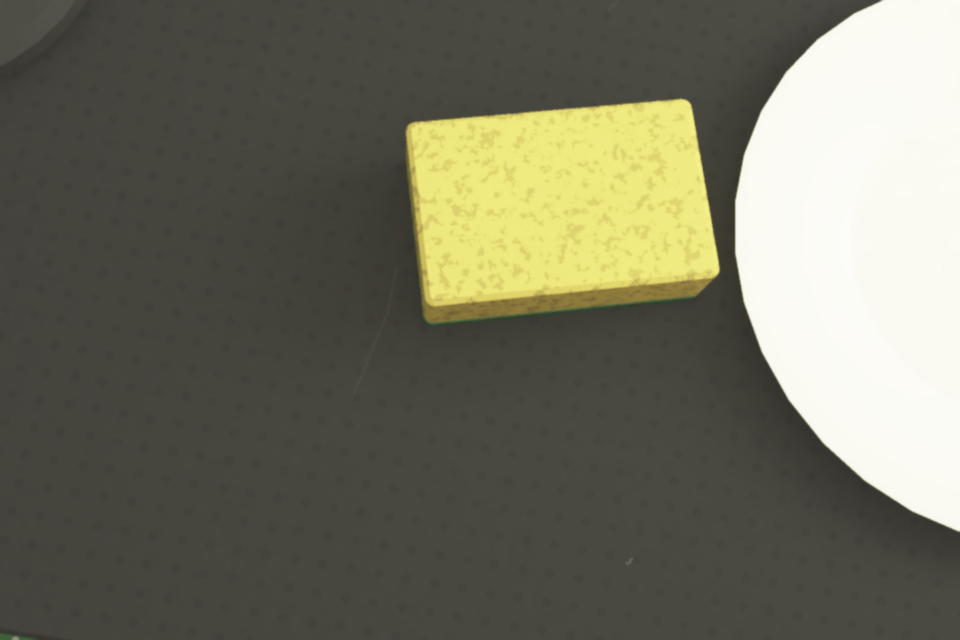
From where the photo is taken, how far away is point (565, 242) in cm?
42.5

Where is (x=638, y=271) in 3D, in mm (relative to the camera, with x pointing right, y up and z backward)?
(59, 18, -424)

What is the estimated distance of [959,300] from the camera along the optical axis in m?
0.465

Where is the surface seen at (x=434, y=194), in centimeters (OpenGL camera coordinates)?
(-1.7, 4.7, -42.6)

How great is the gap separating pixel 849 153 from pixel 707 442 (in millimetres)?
135

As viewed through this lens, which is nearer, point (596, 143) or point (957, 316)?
point (596, 143)

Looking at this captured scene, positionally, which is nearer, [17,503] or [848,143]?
[17,503]

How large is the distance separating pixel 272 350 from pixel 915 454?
25.2 centimetres

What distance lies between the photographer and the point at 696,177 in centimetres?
43.4

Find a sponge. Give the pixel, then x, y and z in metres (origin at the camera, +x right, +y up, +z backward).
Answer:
[558,212], at (0.029, 0.040, -0.427)

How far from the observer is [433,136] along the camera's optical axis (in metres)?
0.431

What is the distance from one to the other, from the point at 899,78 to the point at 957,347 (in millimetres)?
115

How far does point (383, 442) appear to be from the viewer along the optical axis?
0.440 metres

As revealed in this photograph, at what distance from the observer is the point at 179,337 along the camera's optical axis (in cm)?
44.5

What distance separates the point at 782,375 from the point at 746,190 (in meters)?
0.076

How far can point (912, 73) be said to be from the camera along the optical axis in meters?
0.480

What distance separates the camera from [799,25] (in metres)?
0.493
